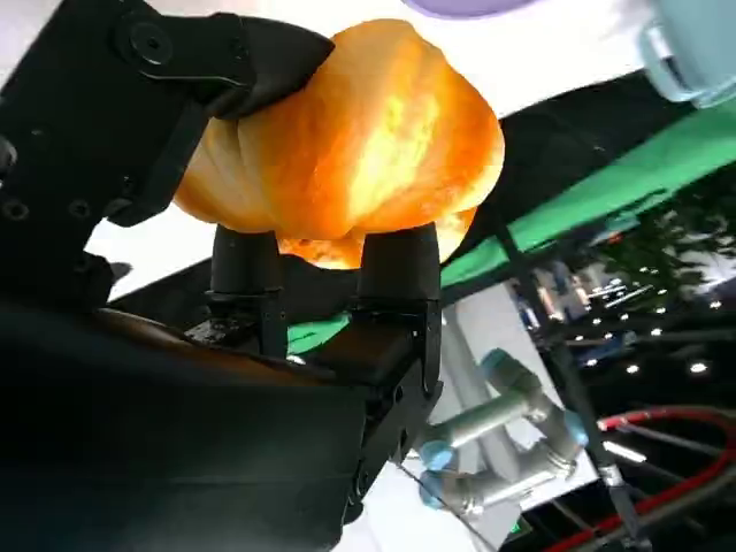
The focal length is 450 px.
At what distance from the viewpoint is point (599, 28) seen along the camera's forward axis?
36.1 cm

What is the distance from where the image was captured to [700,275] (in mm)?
3692

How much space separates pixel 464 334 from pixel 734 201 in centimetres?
292.5

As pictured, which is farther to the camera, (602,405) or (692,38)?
(602,405)

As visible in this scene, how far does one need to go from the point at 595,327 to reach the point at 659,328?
0.623 meters

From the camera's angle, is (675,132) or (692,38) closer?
(692,38)

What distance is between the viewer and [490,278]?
43.81 inches

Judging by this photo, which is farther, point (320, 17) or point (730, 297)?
point (730, 297)

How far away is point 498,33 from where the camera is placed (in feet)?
1.004

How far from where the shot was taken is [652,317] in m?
4.808

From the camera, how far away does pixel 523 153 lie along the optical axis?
76.2 centimetres

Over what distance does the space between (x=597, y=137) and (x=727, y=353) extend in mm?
4995

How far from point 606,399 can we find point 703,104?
5425 millimetres

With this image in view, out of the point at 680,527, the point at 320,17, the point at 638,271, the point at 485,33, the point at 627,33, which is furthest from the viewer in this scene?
the point at 638,271

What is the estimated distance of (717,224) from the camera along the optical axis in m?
3.561

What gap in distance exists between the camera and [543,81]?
40.9 cm

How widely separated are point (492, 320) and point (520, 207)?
1429mm

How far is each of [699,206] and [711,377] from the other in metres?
1.968

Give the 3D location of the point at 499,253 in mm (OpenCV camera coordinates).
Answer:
(240, -49, 826)

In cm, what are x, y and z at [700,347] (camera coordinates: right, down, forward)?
(341.3, 69.8, 457.9)

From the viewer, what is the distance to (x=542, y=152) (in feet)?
2.491

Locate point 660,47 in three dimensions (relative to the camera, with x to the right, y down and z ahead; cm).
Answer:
(23.3, -18.6, 35.6)

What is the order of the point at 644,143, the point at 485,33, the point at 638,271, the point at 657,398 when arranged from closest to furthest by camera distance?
the point at 485,33 < the point at 644,143 < the point at 638,271 < the point at 657,398
